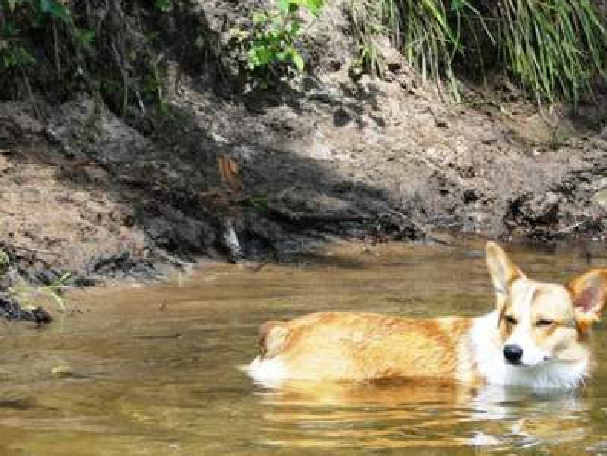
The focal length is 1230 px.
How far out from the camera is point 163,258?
26.7 ft

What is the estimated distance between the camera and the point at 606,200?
11492mm

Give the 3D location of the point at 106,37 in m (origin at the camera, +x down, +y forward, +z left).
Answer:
(-1.51, 9.88, 1.56)

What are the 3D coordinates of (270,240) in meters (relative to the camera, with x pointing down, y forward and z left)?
(0.09, 9.06, 0.24)

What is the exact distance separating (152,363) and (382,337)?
3.56 ft

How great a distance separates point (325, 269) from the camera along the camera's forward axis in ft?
28.3

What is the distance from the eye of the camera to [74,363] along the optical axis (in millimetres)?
5671

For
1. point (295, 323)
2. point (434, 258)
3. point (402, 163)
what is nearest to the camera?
point (295, 323)

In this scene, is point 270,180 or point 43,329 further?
point 270,180

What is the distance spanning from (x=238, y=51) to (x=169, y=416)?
22.0ft

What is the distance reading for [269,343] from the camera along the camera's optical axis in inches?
227

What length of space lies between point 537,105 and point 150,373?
7.97 m

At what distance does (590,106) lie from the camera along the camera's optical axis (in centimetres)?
1302

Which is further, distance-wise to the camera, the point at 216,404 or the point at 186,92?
the point at 186,92

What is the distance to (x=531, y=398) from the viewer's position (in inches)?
217

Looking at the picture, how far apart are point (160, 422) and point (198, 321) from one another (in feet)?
7.11

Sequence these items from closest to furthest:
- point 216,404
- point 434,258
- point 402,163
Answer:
point 216,404, point 434,258, point 402,163

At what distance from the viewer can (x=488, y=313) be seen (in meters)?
6.55

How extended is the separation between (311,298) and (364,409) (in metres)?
2.53

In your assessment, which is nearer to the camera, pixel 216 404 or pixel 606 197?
pixel 216 404

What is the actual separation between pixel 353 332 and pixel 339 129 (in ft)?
18.4

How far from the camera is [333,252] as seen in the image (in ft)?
30.1

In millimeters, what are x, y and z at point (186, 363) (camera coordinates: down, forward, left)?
(635, 5823, 551)
